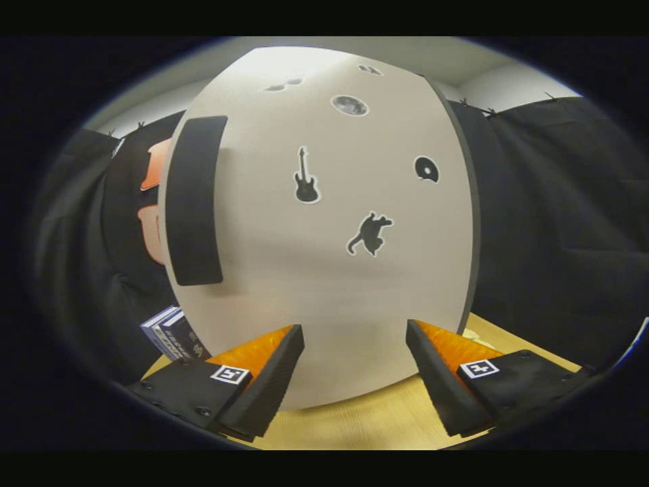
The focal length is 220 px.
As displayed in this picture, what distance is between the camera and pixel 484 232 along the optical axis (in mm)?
769

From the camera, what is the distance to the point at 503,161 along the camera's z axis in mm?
705

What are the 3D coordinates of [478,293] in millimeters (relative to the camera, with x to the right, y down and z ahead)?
(686, 253, 794)

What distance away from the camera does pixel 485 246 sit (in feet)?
2.53

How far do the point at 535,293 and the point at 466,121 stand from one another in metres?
0.99

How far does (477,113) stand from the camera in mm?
730

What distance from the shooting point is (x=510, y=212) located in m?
0.71

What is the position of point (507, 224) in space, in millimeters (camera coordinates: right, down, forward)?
(789, -109, 722)

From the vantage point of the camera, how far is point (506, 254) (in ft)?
2.40

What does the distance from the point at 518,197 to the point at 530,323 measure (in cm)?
69.3

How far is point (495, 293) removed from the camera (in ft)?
2.49

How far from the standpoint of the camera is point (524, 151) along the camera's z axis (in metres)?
0.62

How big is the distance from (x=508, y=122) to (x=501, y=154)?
0.849 feet

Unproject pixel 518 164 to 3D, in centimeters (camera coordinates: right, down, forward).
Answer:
(87.2, -44.6, 66.2)

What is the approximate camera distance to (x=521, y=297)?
0.68 metres

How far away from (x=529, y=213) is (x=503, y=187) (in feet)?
0.60
